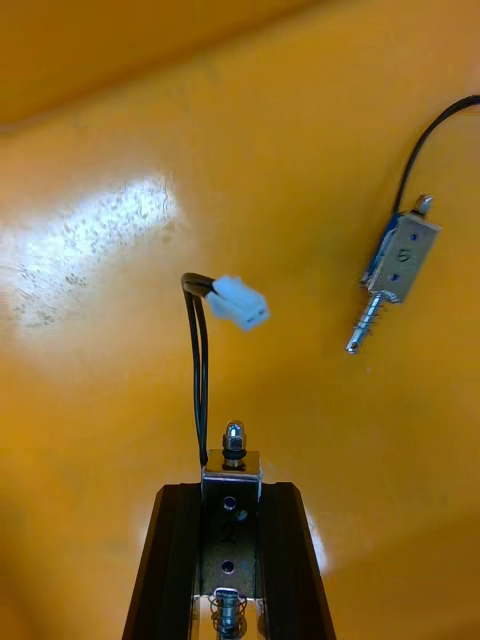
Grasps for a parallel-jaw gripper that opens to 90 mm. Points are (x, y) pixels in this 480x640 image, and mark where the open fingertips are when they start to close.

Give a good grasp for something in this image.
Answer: [[331, 264], [417, 305]]

